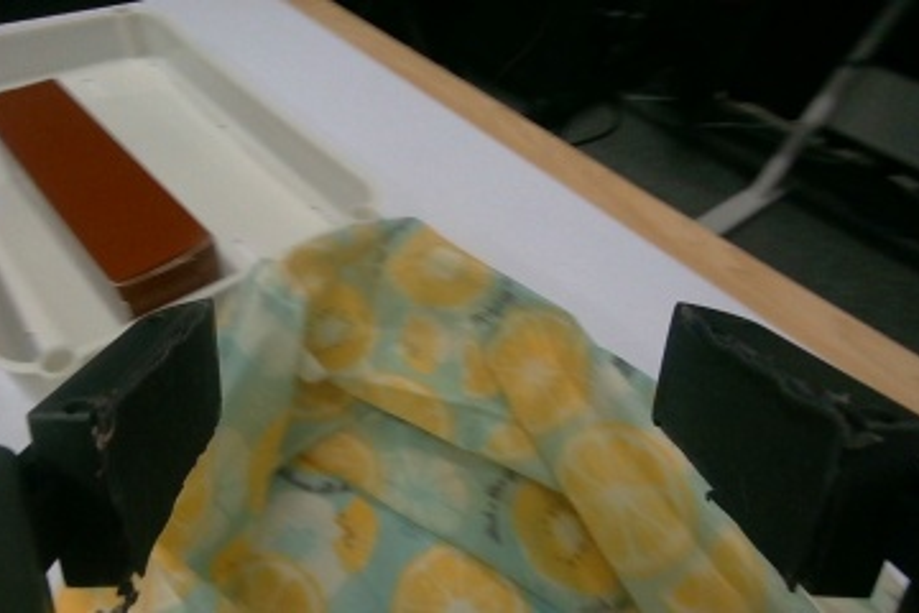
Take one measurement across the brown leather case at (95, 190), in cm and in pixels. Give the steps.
Physical size ≈ 4.7 cm
Endpoints: (62, 216), (135, 160)
Size in the image = √((135 − 62)² + (216 − 160)²) = 92 px
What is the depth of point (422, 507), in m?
0.232
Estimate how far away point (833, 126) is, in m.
1.347
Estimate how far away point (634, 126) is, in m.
1.726
